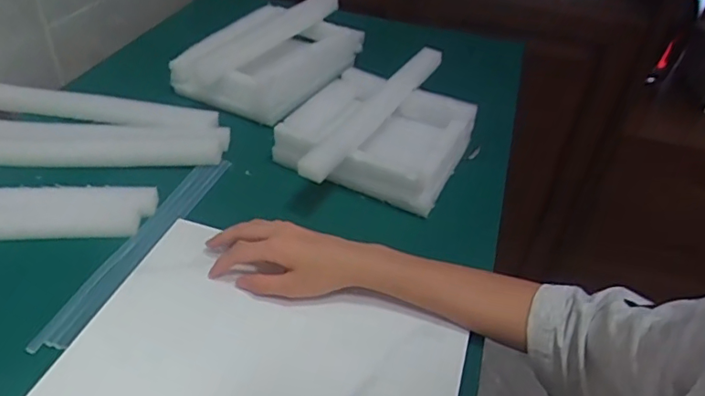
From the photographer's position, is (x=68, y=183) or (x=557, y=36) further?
(x=557, y=36)

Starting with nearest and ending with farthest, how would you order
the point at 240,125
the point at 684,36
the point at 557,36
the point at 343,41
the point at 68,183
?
the point at 68,183 → the point at 240,125 → the point at 343,41 → the point at 557,36 → the point at 684,36

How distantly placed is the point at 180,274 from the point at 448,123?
36.7cm

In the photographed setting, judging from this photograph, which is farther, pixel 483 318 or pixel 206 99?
pixel 206 99

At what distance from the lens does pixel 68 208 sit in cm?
54.5

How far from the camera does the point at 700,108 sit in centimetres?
114.2

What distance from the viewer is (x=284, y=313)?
0.468 metres

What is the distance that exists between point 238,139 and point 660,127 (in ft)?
2.961

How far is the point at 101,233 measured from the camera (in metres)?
0.537

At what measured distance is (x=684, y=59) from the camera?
114.8 centimetres

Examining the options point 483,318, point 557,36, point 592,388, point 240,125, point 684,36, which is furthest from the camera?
point 684,36

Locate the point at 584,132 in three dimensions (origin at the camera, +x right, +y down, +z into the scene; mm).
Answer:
(489, -137, 1159)

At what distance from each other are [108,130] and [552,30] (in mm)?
745

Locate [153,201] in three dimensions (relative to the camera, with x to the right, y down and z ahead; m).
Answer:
(-0.205, 0.003, 0.569)

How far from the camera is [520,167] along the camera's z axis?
45.95 inches

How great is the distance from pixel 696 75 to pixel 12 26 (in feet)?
3.986

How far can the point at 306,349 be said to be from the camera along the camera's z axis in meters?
0.441

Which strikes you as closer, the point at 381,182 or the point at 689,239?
the point at 381,182

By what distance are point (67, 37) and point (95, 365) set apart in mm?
587

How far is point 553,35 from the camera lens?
96.2cm

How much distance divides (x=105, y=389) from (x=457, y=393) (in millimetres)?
265

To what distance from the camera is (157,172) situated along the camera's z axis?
2.011ft

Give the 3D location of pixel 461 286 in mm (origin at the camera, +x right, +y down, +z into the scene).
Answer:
(92, 74, 465)
